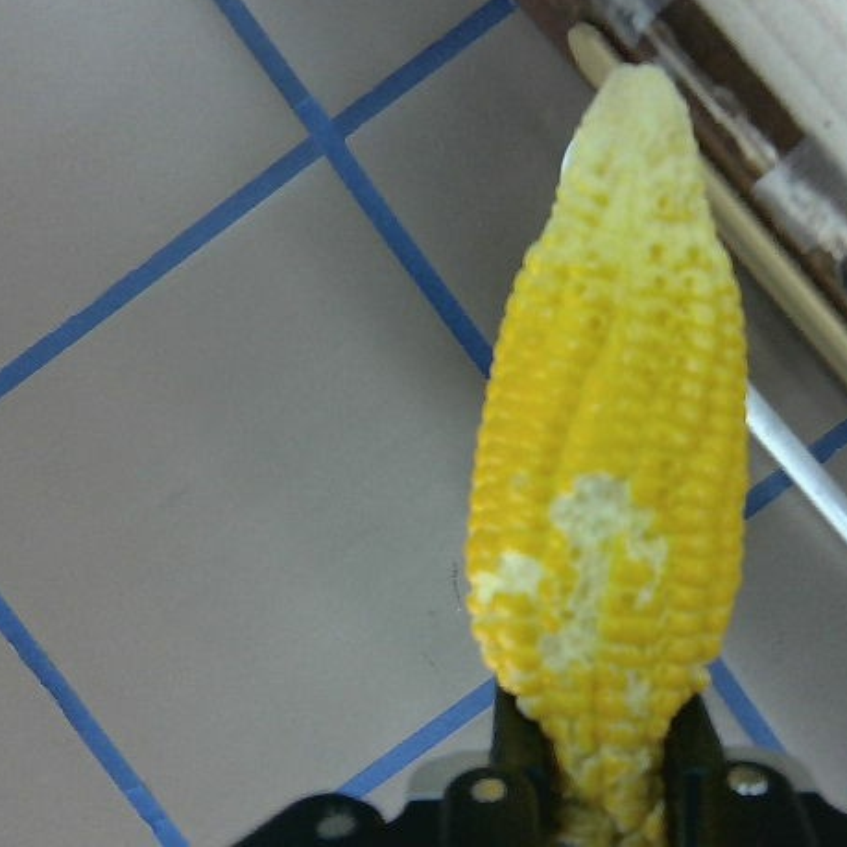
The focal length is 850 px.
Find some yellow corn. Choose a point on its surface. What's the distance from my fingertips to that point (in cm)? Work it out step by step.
Where the fingertips would meet: at (591, 713), depth ≈ 16.0 cm
Yellow corn: at (608, 488), depth ≈ 13.4 cm
Forward = object depth - fingertip depth = 13.4 - 16.0 = -2.6 cm
Right of the fingertips ≈ 0.1 cm
Down from the fingertips ≈ -4.5 cm
Total distance = √(forward² + right² + down²) = √((-2.6)² + 0.1² + (-4.5)²) = 5.2 cm
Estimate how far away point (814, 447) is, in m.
0.392
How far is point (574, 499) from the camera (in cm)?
13.5
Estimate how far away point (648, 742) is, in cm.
13.4
